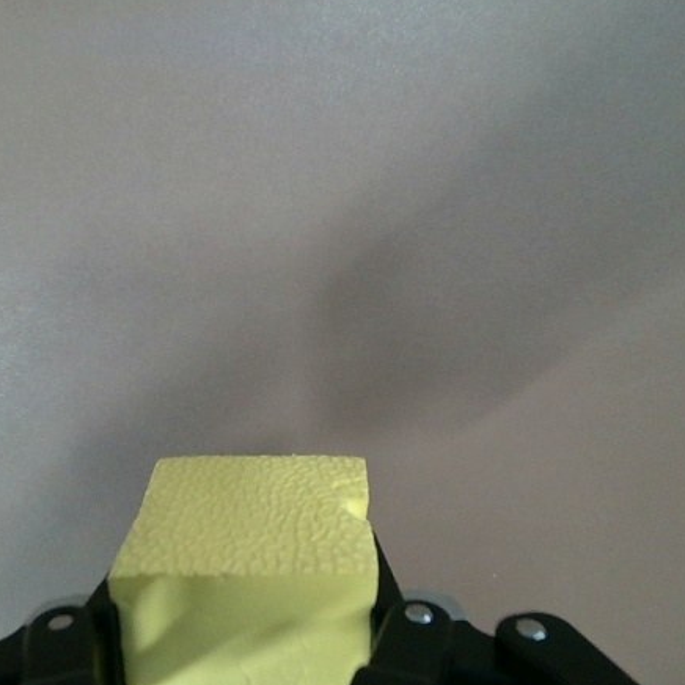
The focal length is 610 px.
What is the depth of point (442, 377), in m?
0.260
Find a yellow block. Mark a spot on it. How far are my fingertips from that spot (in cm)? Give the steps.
Where the fingertips would meet: at (255, 555), depth ≈ 16.4 cm
Yellow block: at (245, 575), depth ≈ 12.0 cm
Ahead = object depth - fingertip depth = 12.0 - 16.4 = -4.4 cm
Right of the fingertips ≈ 0.1 cm
Down from the fingertips ≈ -1.2 cm
Total distance = sqrt(ahead^2 + right^2 + down^2) = sqrt((-4.4)^2 + 0.1^2 + (-1.2)^2) = 4.6 cm
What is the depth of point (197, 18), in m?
0.219
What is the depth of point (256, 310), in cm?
25.0
